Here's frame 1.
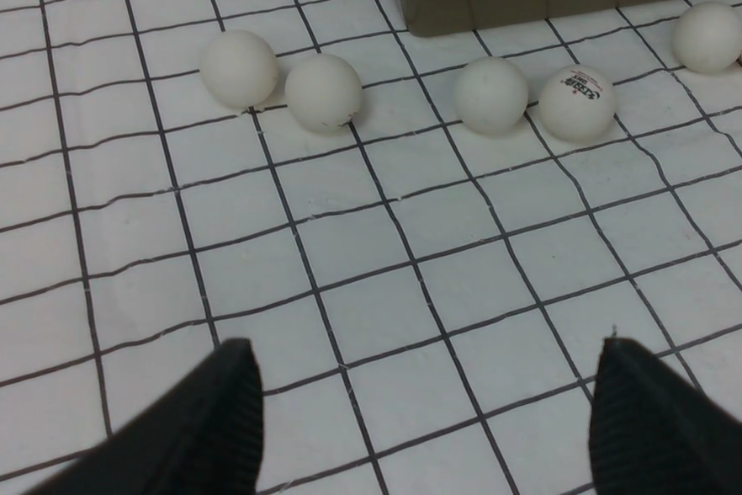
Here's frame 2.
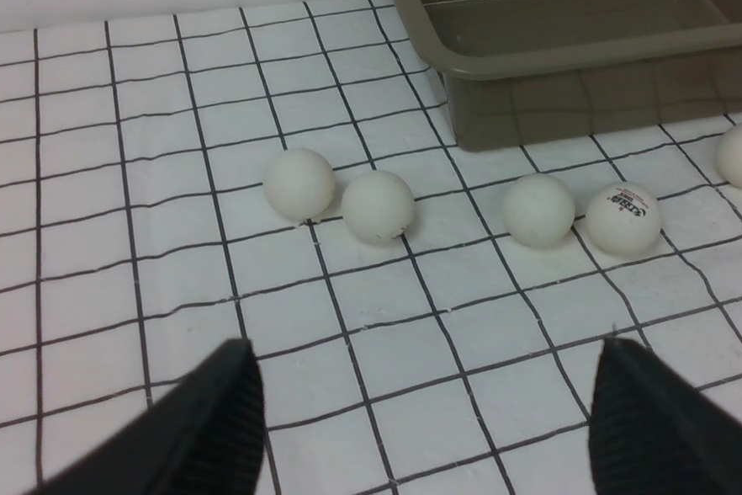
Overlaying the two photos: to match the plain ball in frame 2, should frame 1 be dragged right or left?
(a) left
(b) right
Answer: (b) right
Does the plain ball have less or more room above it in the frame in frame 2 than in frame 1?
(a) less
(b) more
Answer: (b) more
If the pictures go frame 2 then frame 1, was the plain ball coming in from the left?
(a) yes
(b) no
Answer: (b) no
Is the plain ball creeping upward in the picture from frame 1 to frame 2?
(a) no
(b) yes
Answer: (a) no
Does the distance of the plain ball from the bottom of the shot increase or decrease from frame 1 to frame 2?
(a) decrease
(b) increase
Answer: (a) decrease
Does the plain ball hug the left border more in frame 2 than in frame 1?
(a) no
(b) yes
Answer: (a) no
